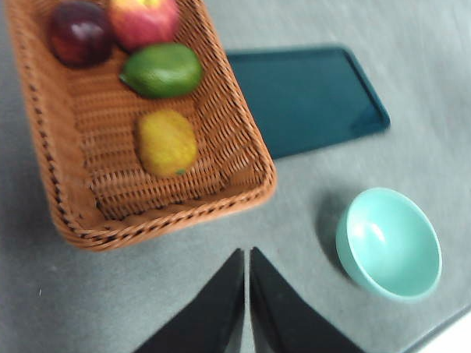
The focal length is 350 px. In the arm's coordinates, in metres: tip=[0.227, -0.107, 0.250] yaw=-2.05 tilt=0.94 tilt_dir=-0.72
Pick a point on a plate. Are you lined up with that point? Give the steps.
Plate: at (304, 99)
Where the gripper would land if lowered vertically: (168, 336)
Gap right in the picture ≈ 0.149 m
Gap up in the picture ≈ 0.302 m
Picture right, in the arm's axes = (cos(yaw), sin(yaw)) = (cos(-2.05), sin(-2.05)) = (-0.461, -0.887)
Picture up, in the arm's axes = (-sin(yaw), cos(yaw)) = (0.887, -0.461)
Move = gap right × picture right + gap up × picture up = 0.149 × (-0.461, -0.887) + 0.302 × (0.887, -0.461) = (0.199, -0.271) m
Goal = tip + move = (0.227, -0.107) + (0.199, -0.271) = (0.426, -0.378) m
Distance to move = √(0.199² + (-0.271)²) = 0.336 m
Lined up (within 0.02 m)? 0.336 ≥ 0.02, so no
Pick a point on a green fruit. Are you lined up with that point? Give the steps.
Green fruit: at (161, 70)
Where the gripper would land if lowered vertically: (168, 336)
Gap right in the picture ≈ -0.043 m
Gap up in the picture ≈ 0.235 m
Picture right, in the arm's axes = (cos(yaw), sin(yaw)) = (cos(-2.05), sin(-2.05)) = (-0.461, -0.887)
Picture up, in the arm's axes = (-sin(yaw), cos(yaw)) = (0.887, -0.461)
Move = gap right × picture right + gap up × picture up = -0.043 × (-0.461, -0.887) + 0.235 × (0.887, -0.461) = (0.228, -0.070) m
Goal = tip + move = (0.227, -0.107) + (0.228, -0.070) = (0.455, -0.177) m
Distance to move = √(0.228² + (-0.070)²) = 0.239 m
Lined up (within 0.02 m)? 0.239 ≥ 0.02, so no
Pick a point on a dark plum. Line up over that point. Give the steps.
Dark plum: at (79, 33)
Where the gripper would land if lowered vertically: (168, 336)
Gap right in the picture ≈ -0.121 m
Gap up in the picture ≈ 0.247 m
Picture right, in the arm's axes = (cos(yaw), sin(yaw)) = (cos(-2.05), sin(-2.05)) = (-0.461, -0.887)
Picture up, in the arm's axes = (-sin(yaw), cos(yaw)) = (0.887, -0.461)
Move = gap right × picture right + gap up × picture up = -0.121 × (-0.461, -0.887) + 0.247 × (0.887, -0.461) = (0.275, -0.007) m
Goal = tip + move = (0.227, -0.107) + (0.275, -0.007) = (0.502, -0.114) m
Distance to move = √(0.275² + (-0.007)²) = 0.275 m
Already lined up (within 0.02 m)? 0.275 ≥ 0.02, so no
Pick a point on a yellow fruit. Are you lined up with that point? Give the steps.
Yellow fruit: at (165, 142)
Where the gripper would land if lowered vertically: (168, 336)
Gap right in the picture ≈ -0.028 m
Gap up in the picture ≈ 0.157 m
Picture right, in the arm's axes = (cos(yaw), sin(yaw)) = (cos(-2.05), sin(-2.05)) = (-0.461, -0.887)
Picture up, in the arm's axes = (-sin(yaw), cos(yaw)) = (0.887, -0.461)
Move = gap right × picture right + gap up × picture up = -0.028 × (-0.461, -0.887) + 0.157 × (0.887, -0.461) = (0.152, -0.048) m
Goal = tip + move = (0.227, -0.107) + (0.152, -0.048) = (0.379, -0.155) m
Distance to move = √(0.152² + (-0.048)²) = 0.159 m
Lined up (within 0.02 m)? 0.159 ≥ 0.02, so no
